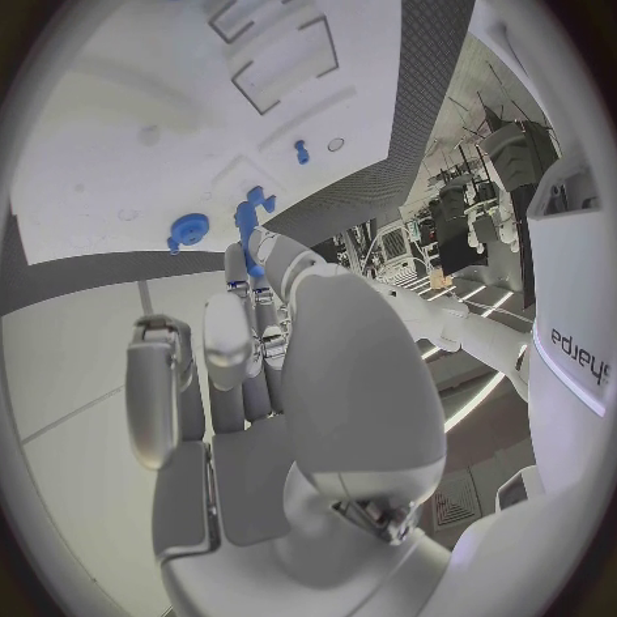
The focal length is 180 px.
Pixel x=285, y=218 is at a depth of 0.37 meters.
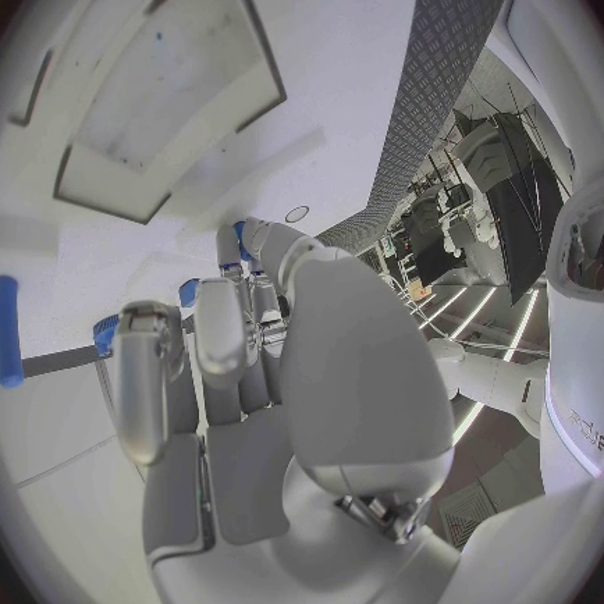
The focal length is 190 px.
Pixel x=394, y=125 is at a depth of 0.10 meters.
